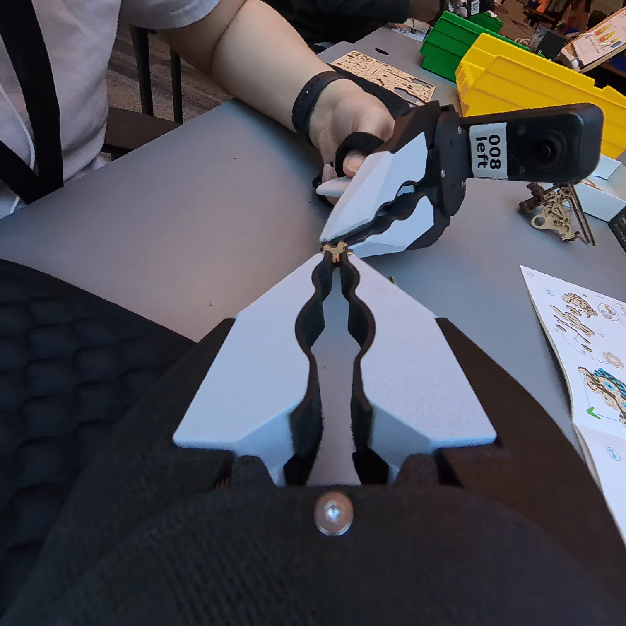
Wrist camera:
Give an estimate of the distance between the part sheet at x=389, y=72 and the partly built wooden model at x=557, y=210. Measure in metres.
~0.445m

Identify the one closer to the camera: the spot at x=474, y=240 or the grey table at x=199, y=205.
the grey table at x=199, y=205

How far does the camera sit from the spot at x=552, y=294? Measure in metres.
~0.284m

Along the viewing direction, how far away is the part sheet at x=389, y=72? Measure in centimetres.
~58.4cm

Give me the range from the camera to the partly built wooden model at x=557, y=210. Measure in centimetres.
~33.4cm

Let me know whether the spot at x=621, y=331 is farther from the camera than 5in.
yes

